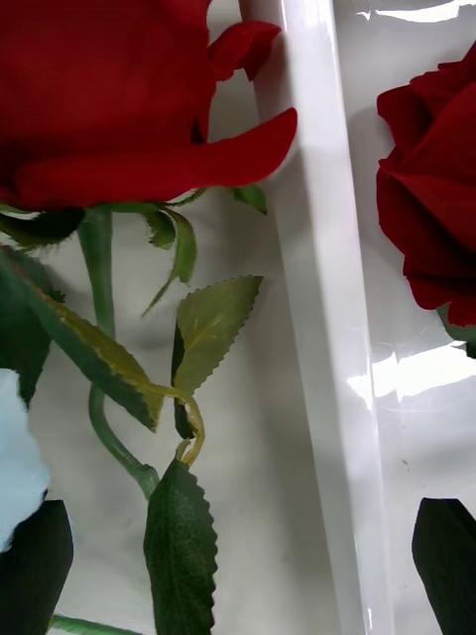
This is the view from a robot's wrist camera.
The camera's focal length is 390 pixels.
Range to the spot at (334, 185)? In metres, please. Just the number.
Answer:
0.092
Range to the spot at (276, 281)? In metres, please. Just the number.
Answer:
0.139
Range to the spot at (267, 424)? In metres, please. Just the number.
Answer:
0.157
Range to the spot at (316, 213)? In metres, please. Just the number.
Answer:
0.093
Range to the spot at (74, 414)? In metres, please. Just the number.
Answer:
0.145
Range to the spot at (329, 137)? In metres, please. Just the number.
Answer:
0.089
